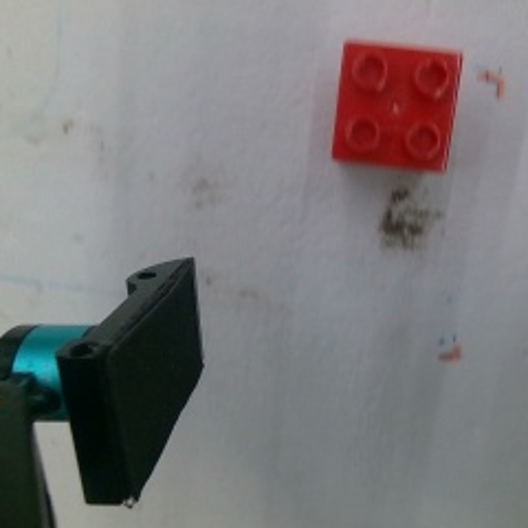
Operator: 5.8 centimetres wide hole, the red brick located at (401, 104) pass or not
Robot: yes
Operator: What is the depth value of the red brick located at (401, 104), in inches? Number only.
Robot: 5.9
